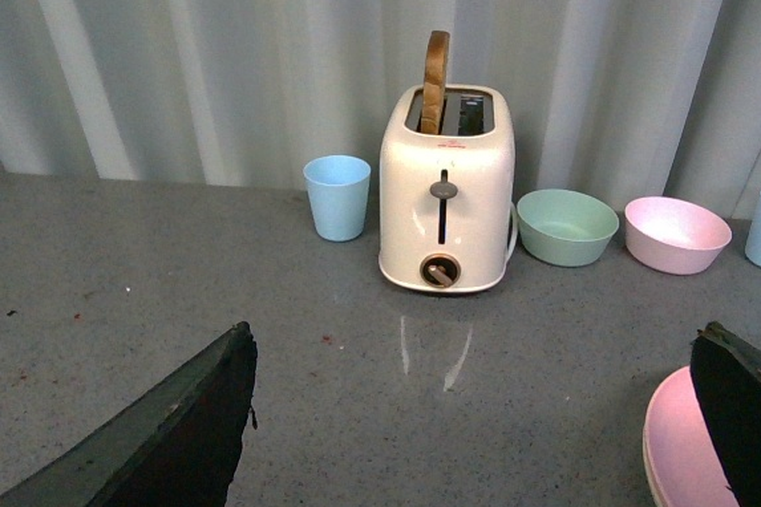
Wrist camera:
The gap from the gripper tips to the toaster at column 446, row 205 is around 389 millimeters.
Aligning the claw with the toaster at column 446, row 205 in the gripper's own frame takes 12 millimeters to the right and 154 millimeters down.
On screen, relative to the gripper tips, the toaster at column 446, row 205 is higher.
